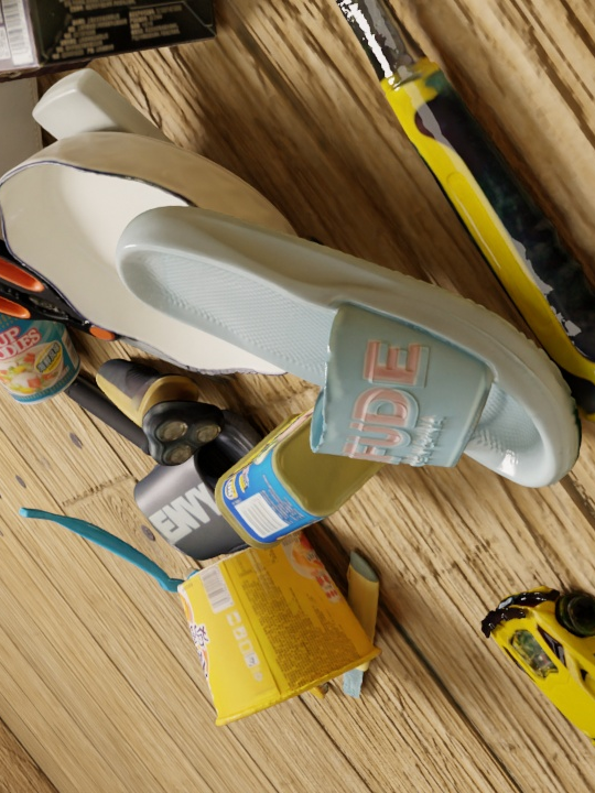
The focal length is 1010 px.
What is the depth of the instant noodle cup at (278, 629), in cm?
77.7
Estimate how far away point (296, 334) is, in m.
0.453
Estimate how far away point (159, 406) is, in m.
0.750
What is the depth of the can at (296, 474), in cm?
62.8
